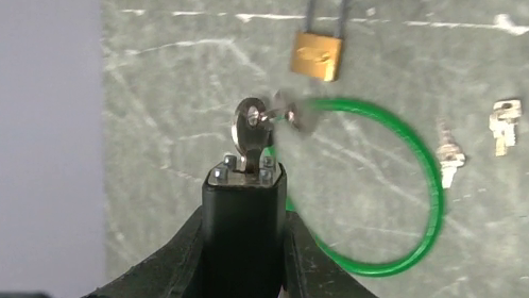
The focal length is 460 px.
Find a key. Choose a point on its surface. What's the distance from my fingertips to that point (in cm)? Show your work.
Where the fingertips would meet: at (253, 218), depth ~ 14.9 cm
Key: at (506, 114), depth ~ 41.4 cm
Ahead = object depth - fingertip depth = 41.4 - 14.9 = 26.5 cm
Right of the fingertips ~ 21.9 cm
Down from the fingertips ~ -6.3 cm
Total distance = sqrt(ahead**2 + right**2 + down**2) = sqrt(26.5**2 + 21.9**2 + (-6.3)**2) = 35.0 cm
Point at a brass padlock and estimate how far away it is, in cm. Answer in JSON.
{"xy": [314, 54], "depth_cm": 49.9}
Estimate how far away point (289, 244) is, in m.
0.110
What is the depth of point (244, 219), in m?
0.101
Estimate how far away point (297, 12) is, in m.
0.519
